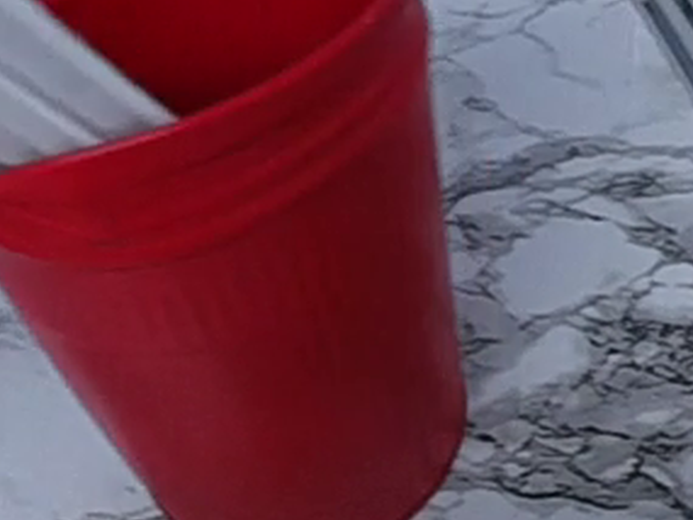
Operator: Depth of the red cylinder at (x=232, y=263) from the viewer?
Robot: 13 cm
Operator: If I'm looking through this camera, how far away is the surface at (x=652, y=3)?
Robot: 42 cm
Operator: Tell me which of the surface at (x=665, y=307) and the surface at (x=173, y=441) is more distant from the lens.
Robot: the surface at (x=665, y=307)
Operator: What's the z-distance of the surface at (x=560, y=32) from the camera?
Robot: 37 cm
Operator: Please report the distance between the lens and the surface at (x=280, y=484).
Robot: 19 cm
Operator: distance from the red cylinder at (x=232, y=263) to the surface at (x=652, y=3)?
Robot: 36 cm
